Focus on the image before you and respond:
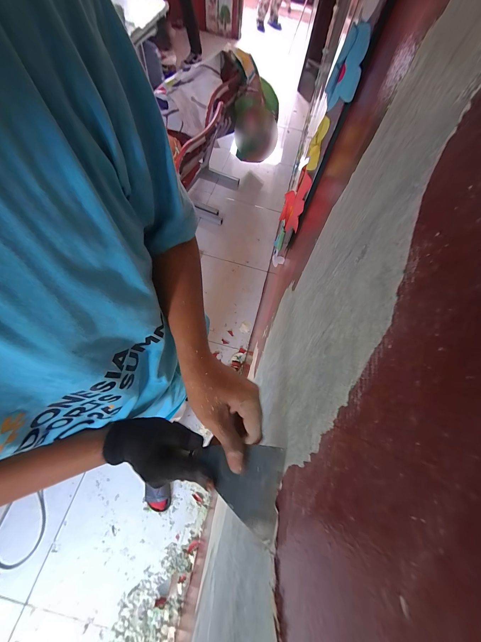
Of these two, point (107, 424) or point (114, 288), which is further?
point (107, 424)

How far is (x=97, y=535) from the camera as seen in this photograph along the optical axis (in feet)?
3.301

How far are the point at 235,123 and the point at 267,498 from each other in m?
1.784

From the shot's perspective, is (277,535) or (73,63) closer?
(73,63)

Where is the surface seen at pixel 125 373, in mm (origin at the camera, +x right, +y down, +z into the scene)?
(-126, 57, 251)

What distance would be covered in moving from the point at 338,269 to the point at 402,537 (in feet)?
0.600

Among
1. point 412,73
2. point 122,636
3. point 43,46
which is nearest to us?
point 43,46

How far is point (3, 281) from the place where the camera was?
12.3 cm

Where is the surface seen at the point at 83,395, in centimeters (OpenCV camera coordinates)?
(-16.0, 7.5, 23.2)

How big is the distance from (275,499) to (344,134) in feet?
1.735

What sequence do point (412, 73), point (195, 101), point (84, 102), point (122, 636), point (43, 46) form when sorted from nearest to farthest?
1. point (43, 46)
2. point (84, 102)
3. point (412, 73)
4. point (122, 636)
5. point (195, 101)

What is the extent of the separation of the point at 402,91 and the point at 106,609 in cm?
166.1

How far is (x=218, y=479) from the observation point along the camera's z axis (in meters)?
0.247

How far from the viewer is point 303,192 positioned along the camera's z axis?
501mm

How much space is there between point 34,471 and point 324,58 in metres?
2.180

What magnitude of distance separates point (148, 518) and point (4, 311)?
1302 mm

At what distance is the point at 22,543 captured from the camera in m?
0.972

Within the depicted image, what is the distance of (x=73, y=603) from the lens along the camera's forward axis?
35.94 inches

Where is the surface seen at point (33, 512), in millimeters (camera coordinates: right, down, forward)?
(-916, 850, 1014)

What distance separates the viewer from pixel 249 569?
0.748ft

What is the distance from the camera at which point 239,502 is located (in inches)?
8.59

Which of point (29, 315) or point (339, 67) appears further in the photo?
point (339, 67)

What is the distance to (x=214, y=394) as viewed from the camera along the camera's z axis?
0.238 m
